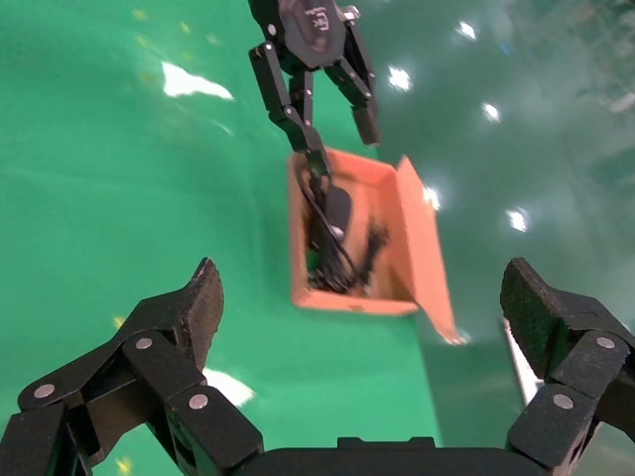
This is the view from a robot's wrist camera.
Question: Work out how far the spot at (411,422) is from the dark oval mouse at pixel (337,210).
[1] 122.9cm
[2] 26.8cm
[3] 57.4cm
Answer: [2]

Question: Need depth of the box at pixel (359,288) from the camera.
[1] 54.6cm
[2] 163.6cm
[3] 113.4cm
[4] 78.7cm
Answer: [1]

Question: Which sits further from the lens, the dark oval mouse at pixel (337,210) or the spot at (546,144)?
[1] the spot at (546,144)
[2] the dark oval mouse at pixel (337,210)
Answer: [1]

Question: So which is further, the spot at (450,204) or the spot at (46,280)?
[1] the spot at (46,280)
[2] the spot at (450,204)
Answer: [2]

Question: How far is the spot at (405,243) from me, looking through this camera?
[1] 177.2cm
[2] 304.6cm
[3] 103.1cm
[4] 60.0cm
Answer: [4]

